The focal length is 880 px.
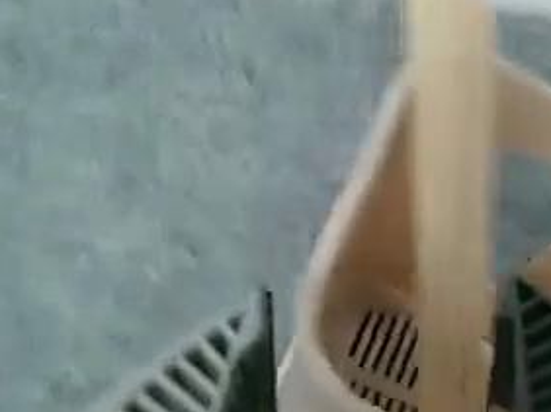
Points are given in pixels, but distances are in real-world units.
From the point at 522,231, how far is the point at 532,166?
2.8 centimetres

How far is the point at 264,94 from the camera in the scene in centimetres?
34.1

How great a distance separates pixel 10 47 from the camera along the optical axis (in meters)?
0.342

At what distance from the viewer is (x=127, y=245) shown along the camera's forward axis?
31.5cm

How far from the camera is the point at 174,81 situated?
34.1cm

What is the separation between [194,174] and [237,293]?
0.158ft

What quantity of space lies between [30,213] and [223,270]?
0.069 m

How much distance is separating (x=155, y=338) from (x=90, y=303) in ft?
0.082

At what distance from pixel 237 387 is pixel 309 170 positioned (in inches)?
8.84

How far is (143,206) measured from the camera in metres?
0.321

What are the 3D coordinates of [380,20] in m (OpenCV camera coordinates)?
(0.043, -0.076, 0.358)

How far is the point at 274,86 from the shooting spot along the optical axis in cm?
34.3

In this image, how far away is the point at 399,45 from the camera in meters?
0.354

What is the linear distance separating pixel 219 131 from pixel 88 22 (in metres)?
0.068

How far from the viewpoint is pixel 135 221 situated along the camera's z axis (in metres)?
0.318

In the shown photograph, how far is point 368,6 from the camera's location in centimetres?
36.0

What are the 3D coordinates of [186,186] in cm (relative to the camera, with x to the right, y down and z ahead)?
(-3.2, -0.7, 32.4)

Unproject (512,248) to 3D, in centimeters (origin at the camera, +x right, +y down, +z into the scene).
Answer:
(8.8, 1.6, 32.2)
